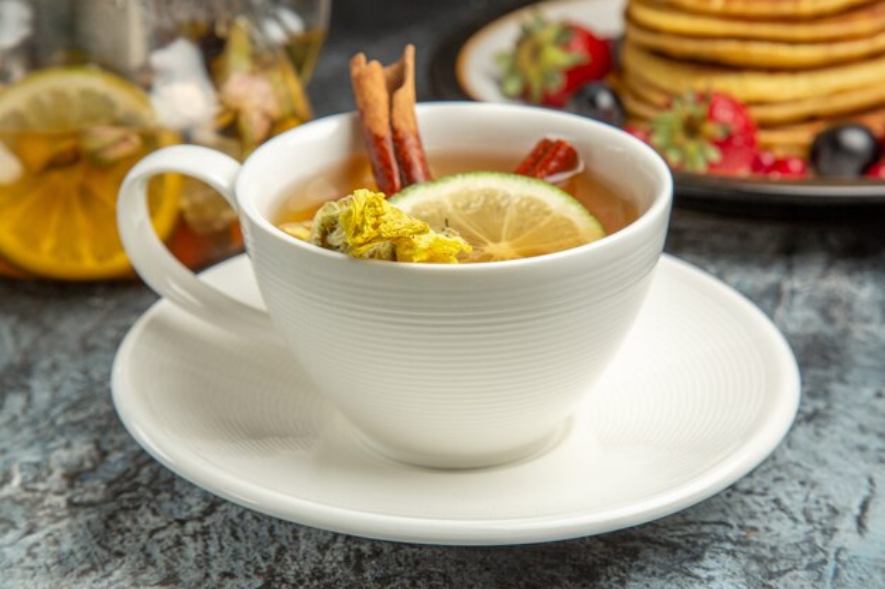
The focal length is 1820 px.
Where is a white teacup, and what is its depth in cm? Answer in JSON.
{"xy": [427, 315], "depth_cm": 36.3}
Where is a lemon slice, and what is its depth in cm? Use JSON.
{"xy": [501, 215], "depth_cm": 39.9}
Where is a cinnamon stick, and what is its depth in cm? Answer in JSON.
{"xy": [390, 120], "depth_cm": 42.6}
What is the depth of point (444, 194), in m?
0.400
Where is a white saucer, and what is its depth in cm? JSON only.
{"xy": [559, 493], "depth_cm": 37.8}
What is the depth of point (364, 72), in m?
0.427
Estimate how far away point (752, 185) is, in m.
0.519
